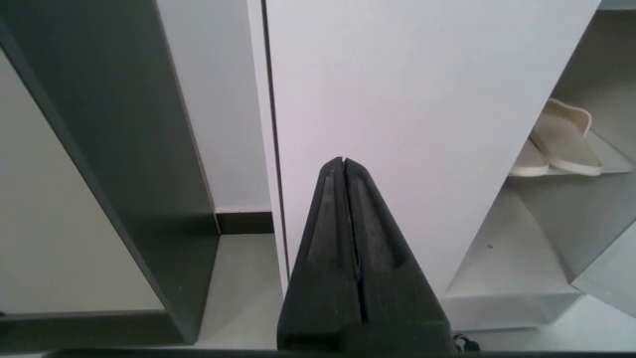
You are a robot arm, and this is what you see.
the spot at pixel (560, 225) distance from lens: 550 mm.
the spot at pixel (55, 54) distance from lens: 268 mm.
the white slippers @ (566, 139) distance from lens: 450 mm.
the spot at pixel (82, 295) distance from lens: 453 mm.
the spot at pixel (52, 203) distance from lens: 333 mm.
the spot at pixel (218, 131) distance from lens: 599 mm.
